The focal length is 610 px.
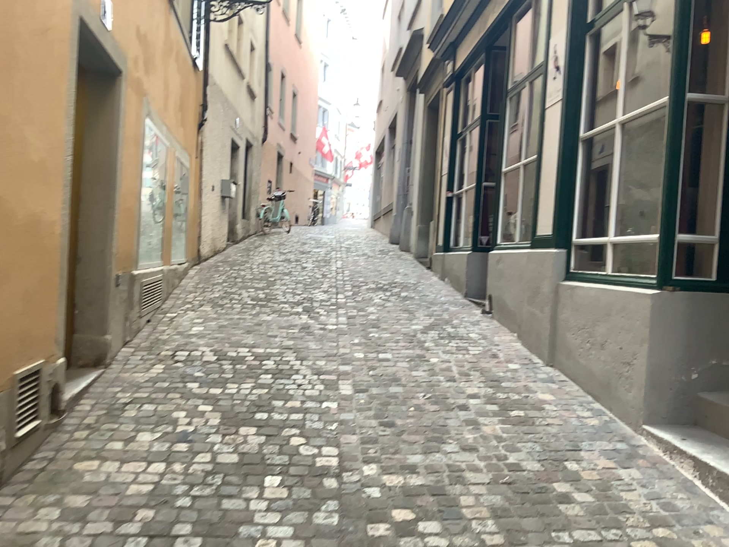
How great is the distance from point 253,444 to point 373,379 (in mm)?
1227

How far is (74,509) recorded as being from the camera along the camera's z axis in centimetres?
231

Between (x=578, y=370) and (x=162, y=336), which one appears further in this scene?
(x=162, y=336)

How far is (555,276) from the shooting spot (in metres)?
4.41

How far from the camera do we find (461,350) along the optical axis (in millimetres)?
4734

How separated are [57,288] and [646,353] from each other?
299 centimetres

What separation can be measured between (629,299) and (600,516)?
136cm

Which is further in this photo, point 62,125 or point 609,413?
point 609,413

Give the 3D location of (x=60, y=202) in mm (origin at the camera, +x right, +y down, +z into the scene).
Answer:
(-1384, -331, 2816)

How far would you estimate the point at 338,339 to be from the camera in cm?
497

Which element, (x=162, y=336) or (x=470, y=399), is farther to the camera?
(x=162, y=336)

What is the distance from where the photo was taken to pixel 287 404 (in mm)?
3523

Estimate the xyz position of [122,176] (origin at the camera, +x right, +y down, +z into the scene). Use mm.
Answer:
(-1604, -659, 4129)

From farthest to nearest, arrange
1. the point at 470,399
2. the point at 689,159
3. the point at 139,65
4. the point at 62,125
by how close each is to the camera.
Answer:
1. the point at 139,65
2. the point at 470,399
3. the point at 689,159
4. the point at 62,125

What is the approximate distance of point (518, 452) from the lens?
296 centimetres

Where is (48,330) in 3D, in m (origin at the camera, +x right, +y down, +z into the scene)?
(-1.46, 0.27, 2.86)

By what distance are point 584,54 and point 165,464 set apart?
3.78 m

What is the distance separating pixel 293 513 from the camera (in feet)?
7.74

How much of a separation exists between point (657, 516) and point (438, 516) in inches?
34.5

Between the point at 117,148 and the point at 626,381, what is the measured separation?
348cm

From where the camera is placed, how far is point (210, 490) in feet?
8.22

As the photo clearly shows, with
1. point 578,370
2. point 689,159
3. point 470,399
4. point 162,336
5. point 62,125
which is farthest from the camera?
point 162,336

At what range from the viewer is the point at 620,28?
4.11 m
